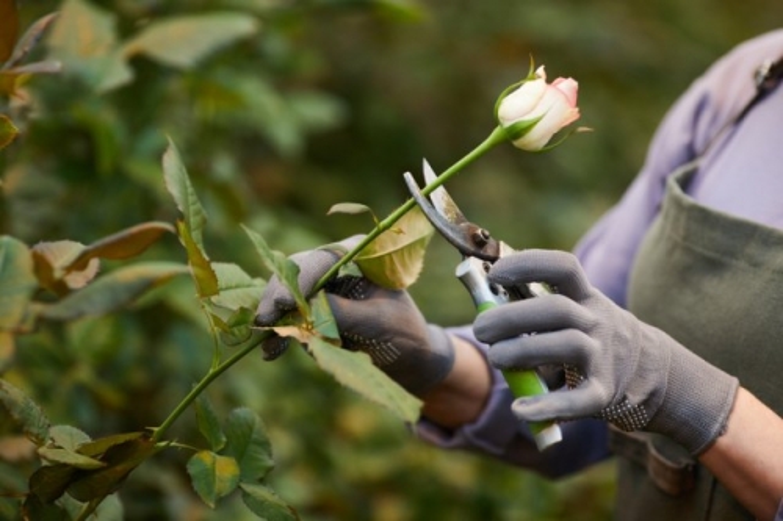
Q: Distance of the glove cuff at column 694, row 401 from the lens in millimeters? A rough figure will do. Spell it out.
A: one thousand sixty-two millimetres
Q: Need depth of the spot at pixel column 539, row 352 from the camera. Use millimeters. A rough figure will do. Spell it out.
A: nine hundred seventy-seven millimetres
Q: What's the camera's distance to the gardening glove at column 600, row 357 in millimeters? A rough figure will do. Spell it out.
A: nine hundred ninety-five millimetres
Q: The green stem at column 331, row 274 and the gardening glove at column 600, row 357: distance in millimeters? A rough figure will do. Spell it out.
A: one hundred seventy-nine millimetres
